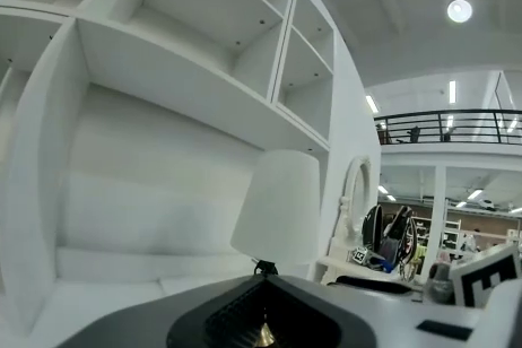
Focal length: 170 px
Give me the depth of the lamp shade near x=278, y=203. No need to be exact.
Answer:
26 cm.
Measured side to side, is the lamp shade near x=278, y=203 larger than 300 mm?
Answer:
No.
